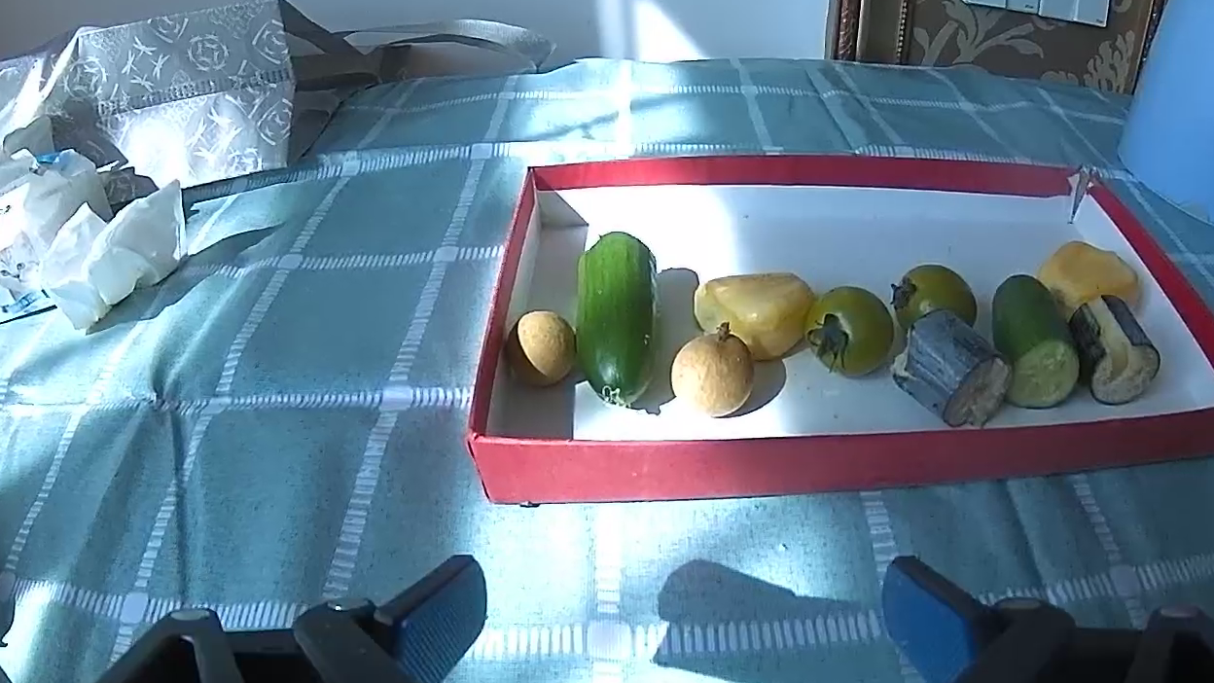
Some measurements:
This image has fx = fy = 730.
[INFO] the whole cucumber real width: 3.0 cm
[INFO] nearer of the red tray and the longan: the red tray
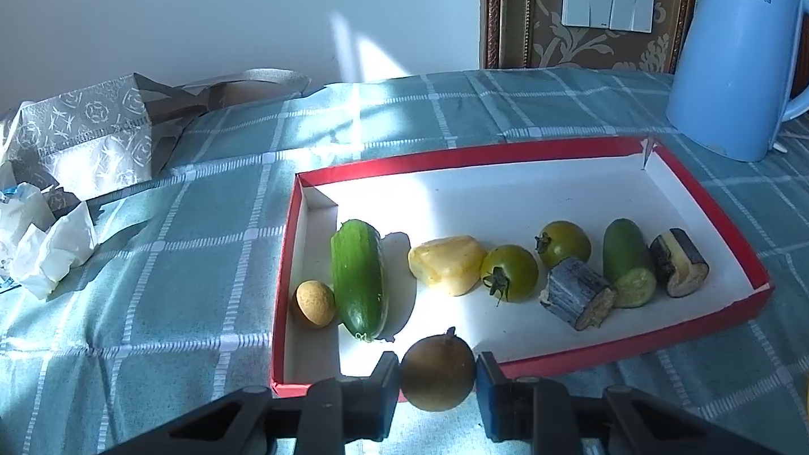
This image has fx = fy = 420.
[INFO] the small brown fruit at [315, 303] real width: 2.6 cm
[INFO] nearer of the round brown fruit at [437, 374] and the patterned bag: the round brown fruit
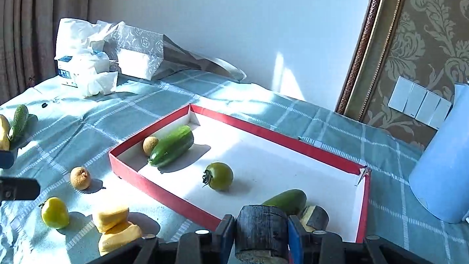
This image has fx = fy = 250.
[INFO] the green tomato at [219, 176] real width: 3.5 cm
[INFO] nearer of the dark eggplant chunk and the brown round fruit at [79, 176]: the dark eggplant chunk
